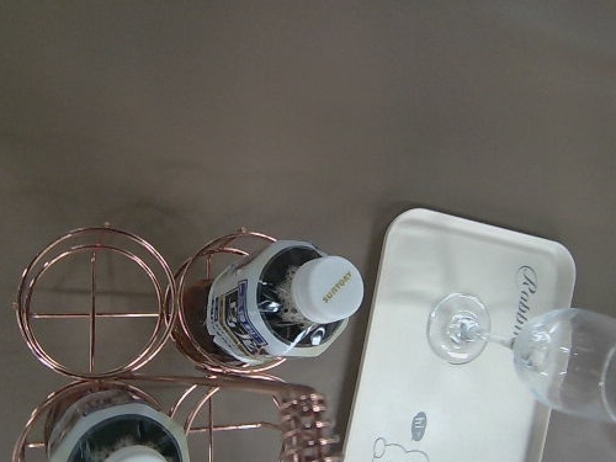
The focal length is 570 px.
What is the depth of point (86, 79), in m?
0.449
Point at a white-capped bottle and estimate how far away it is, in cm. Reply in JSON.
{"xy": [283, 302], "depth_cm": 29.5}
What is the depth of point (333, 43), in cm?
51.2
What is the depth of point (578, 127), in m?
0.600
